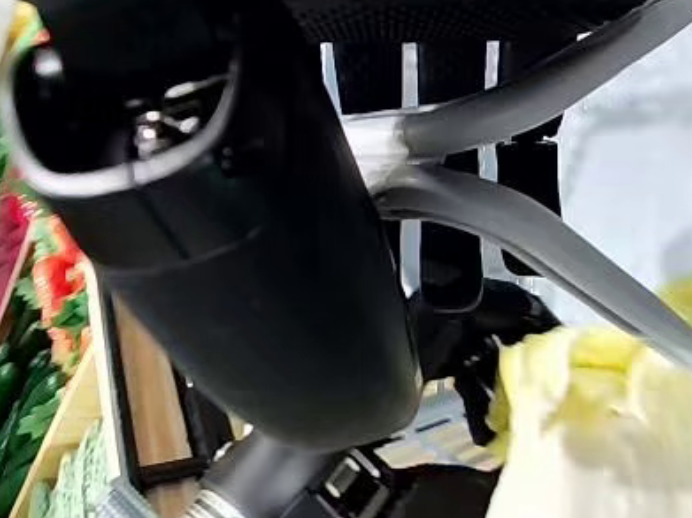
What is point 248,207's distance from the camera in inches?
2.21

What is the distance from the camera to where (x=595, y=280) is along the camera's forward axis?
10.4 cm

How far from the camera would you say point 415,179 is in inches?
3.52

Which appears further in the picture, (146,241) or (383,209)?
(383,209)

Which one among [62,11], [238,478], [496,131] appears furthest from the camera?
[238,478]

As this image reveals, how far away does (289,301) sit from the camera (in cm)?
6.5

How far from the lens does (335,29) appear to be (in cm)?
7.5

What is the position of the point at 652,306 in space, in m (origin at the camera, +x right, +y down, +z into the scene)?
(0.068, 0.011, 0.114)

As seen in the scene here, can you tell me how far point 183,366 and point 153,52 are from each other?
0.142 feet

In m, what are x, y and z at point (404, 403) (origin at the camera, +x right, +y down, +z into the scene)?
(0.010, 0.023, 0.088)

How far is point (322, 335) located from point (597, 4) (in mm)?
53

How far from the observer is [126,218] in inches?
2.25

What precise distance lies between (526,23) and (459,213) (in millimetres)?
32

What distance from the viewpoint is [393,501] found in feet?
0.826

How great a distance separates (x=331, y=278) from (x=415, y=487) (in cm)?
21.7

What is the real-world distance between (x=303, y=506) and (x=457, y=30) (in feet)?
0.721

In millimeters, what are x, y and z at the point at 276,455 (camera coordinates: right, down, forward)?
(-29, 83, 243)

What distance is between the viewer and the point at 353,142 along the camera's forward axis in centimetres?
9.5

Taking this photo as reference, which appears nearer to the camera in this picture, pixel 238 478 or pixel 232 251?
pixel 232 251

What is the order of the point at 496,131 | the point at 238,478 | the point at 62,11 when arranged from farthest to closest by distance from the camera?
the point at 238,478 → the point at 496,131 → the point at 62,11

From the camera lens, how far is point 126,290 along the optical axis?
0.066 m
